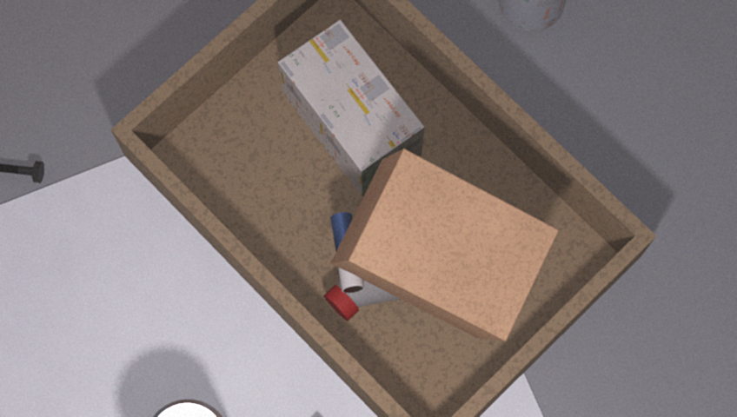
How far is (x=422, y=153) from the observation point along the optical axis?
1306 millimetres

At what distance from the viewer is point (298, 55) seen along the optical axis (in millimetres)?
1247

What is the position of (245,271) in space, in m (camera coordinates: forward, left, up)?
(1.222, 0.101, -0.052)

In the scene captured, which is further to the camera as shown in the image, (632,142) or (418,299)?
(632,142)

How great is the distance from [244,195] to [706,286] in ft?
1.338

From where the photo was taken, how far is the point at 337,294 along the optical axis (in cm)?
122.6

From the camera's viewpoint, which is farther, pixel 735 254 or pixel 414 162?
pixel 735 254

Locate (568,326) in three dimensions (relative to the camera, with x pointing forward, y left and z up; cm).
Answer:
(123.7, -16.7, -9.8)

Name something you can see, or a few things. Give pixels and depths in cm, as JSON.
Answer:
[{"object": "box", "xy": [348, 103], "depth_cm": 123.5}]

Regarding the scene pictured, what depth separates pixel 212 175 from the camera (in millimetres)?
1302

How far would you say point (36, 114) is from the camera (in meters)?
1.323

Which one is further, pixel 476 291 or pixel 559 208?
pixel 559 208

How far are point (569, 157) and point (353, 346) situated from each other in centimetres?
24.3

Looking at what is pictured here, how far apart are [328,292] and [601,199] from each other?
0.785 feet

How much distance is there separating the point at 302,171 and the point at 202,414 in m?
0.267

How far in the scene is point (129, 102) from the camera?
132.5 cm

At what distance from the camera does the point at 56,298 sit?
1.276m

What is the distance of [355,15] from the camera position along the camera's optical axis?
1.342 m
